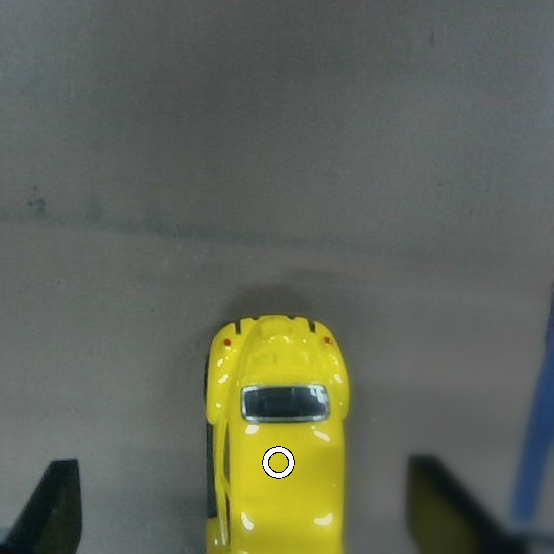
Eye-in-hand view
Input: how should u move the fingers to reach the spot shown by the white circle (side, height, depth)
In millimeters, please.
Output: right 10 mm / up 6 mm / back 4 mm
